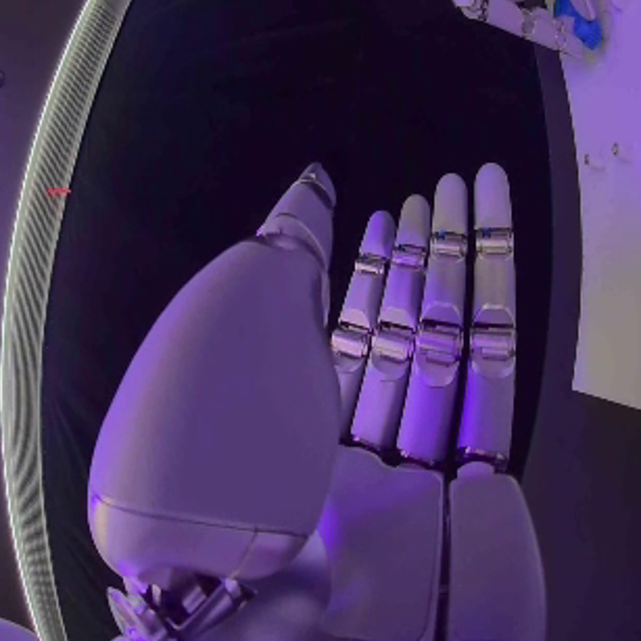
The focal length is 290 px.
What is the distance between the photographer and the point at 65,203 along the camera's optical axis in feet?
2.93

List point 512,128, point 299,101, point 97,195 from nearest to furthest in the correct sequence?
1. point 512,128
2. point 299,101
3. point 97,195

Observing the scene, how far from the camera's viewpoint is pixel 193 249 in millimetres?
703

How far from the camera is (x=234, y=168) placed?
68.4 centimetres

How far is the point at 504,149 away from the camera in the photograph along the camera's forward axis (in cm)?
52.0

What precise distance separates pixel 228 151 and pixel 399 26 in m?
0.55

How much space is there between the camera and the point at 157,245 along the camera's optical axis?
28.98 inches

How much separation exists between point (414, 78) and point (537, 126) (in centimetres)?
31.5

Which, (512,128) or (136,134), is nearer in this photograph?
(512,128)

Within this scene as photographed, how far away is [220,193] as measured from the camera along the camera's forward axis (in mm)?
691

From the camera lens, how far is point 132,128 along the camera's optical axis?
80.5 centimetres

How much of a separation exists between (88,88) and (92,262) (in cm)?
73.6

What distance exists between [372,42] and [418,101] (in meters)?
0.20

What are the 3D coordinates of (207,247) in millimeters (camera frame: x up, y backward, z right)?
(148, -691, -290)

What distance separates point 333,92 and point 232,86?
1.042ft

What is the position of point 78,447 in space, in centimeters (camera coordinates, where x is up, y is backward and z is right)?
(-41.3, -78.6, -87.0)

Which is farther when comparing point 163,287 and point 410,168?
point 163,287

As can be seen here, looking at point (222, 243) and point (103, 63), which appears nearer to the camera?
point (222, 243)

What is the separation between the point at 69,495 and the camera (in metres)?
0.79

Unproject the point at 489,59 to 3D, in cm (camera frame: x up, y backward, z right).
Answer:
(50.0, -52.5, 44.3)

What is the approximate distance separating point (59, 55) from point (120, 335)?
43.90 inches

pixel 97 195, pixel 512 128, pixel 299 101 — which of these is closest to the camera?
pixel 512 128

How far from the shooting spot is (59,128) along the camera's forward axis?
2.586 feet
